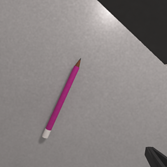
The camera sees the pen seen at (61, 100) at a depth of 0.213 m.
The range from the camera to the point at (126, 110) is 0.254 m.
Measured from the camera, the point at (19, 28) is 0.205 m away.
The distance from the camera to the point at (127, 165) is 0.259 m.
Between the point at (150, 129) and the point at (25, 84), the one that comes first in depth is the point at (25, 84).
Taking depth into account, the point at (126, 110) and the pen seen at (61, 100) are 0.133 m apart.
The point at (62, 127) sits 0.225 m from the camera.
